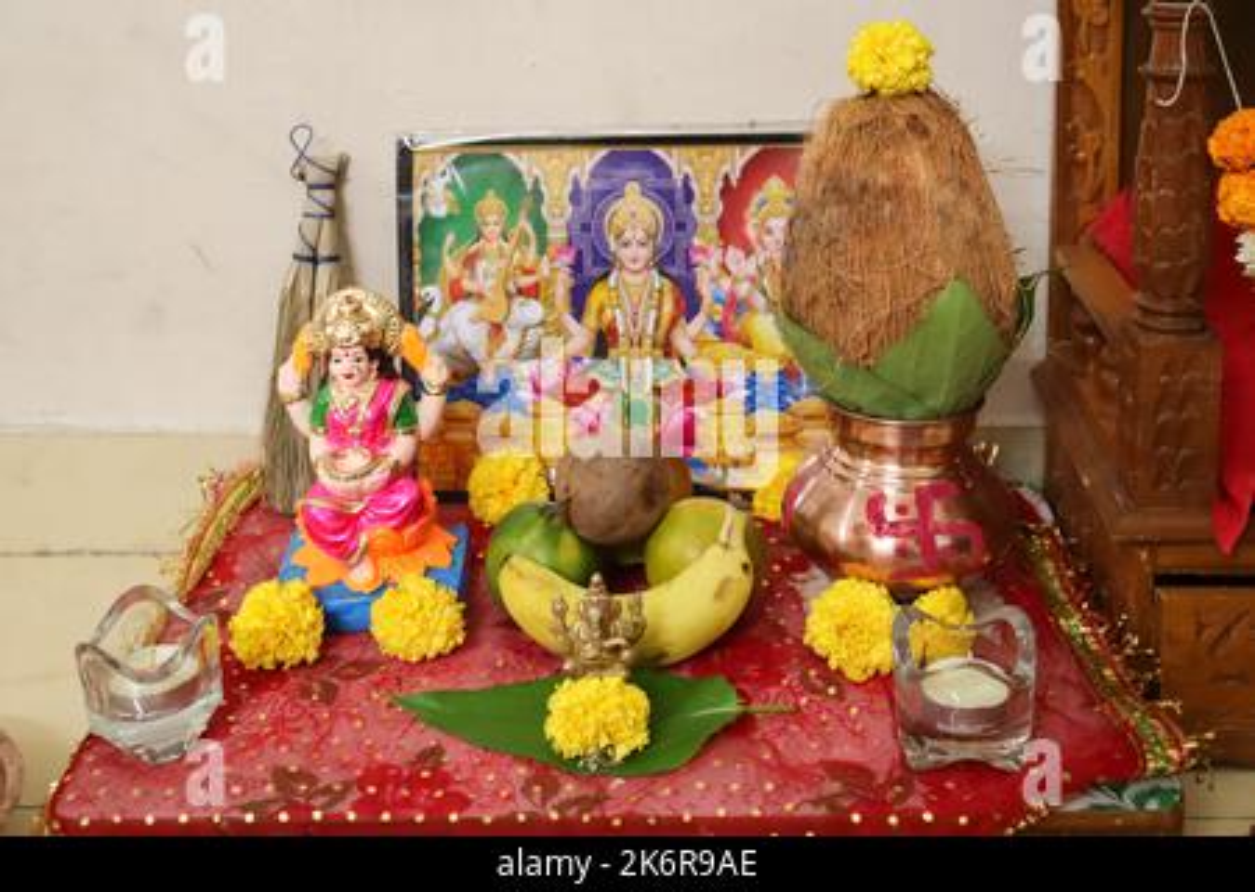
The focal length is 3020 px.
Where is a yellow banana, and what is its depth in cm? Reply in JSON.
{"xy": [662, 606], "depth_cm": 199.5}
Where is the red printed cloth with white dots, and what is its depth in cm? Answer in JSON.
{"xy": [726, 790], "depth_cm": 187.8}
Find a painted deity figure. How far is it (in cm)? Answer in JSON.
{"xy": [366, 444], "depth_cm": 207.6}
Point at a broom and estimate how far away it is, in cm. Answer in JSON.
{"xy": [299, 310], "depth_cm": 227.1}
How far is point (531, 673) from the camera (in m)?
2.02
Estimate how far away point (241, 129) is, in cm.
233.4
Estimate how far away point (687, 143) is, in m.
2.29
